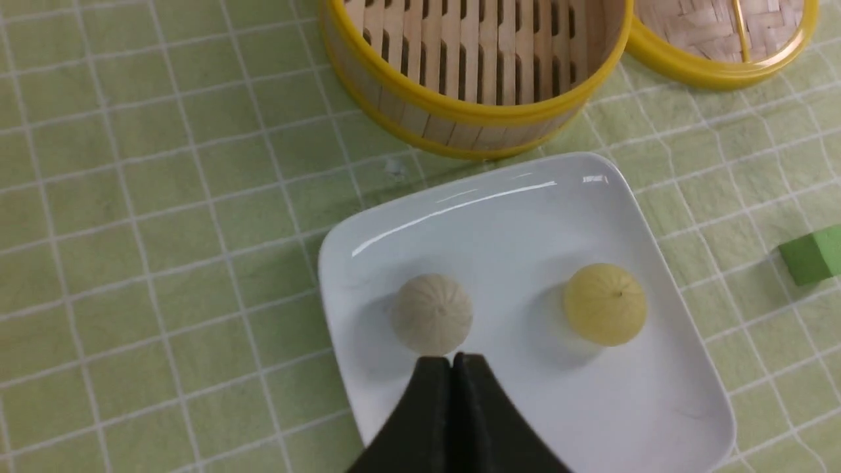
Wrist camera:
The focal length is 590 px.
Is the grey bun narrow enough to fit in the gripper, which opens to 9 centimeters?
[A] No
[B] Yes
B
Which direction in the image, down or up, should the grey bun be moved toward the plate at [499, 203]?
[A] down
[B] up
B
